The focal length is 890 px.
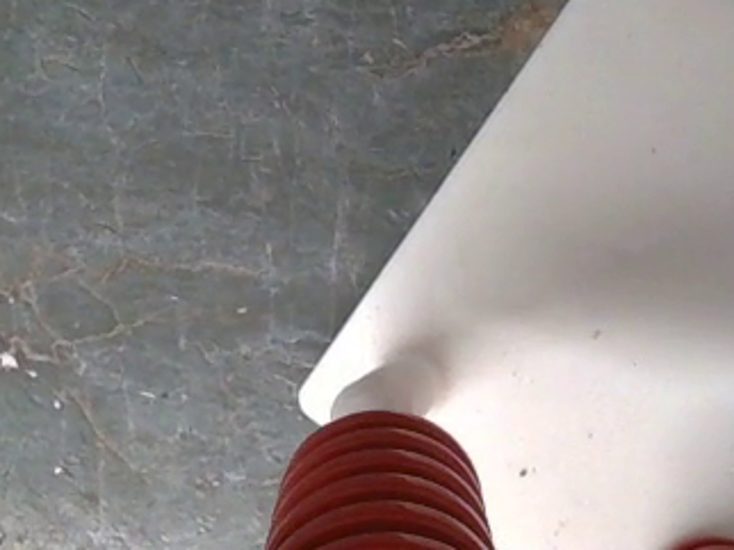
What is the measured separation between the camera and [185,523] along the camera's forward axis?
0.220m

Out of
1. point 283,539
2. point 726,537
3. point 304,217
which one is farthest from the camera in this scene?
point 304,217

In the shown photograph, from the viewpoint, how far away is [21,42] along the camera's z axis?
0.227 meters

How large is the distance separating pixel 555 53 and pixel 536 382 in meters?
0.072

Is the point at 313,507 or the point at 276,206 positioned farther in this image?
the point at 276,206

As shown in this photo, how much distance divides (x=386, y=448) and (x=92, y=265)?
132 millimetres

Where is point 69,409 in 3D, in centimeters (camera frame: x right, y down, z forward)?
(-7.6, 3.5, 22.4)

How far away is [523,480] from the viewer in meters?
0.199

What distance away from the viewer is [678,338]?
0.194m

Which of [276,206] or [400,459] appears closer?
[400,459]

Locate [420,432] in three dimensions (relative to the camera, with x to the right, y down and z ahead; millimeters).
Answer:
(7, 22, 123)

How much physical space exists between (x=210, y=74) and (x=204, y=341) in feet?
0.215

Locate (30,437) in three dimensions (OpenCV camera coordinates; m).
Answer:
(-0.087, 0.042, 0.225)

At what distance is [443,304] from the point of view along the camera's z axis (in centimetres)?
20.1

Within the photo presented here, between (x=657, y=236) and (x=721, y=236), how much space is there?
13 mm

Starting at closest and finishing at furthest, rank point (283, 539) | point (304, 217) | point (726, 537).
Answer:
point (283, 539)
point (726, 537)
point (304, 217)

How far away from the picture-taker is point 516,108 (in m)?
0.197

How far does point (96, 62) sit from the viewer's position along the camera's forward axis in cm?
22.4

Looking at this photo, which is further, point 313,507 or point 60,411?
point 60,411

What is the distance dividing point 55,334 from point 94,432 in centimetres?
2.7

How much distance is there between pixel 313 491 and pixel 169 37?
0.146 metres

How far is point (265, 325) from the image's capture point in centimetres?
21.8

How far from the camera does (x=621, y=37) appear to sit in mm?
192
